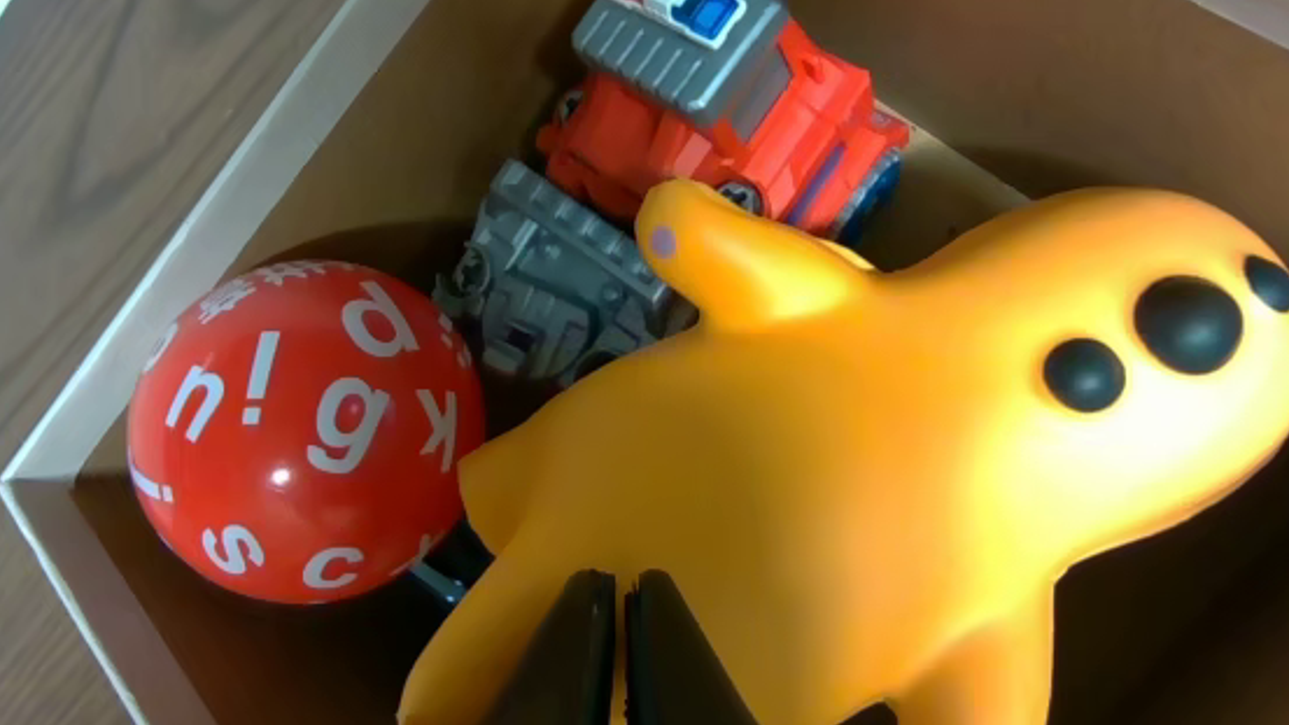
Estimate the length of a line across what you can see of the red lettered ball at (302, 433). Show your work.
Real size ≈ 6.1 cm
Edges: (256, 597), (350, 263)
Apparent size = √((350 - 256)² + (597 - 263)²) = 347 px
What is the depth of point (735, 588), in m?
0.103
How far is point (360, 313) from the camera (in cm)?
13.1
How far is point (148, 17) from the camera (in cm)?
29.6
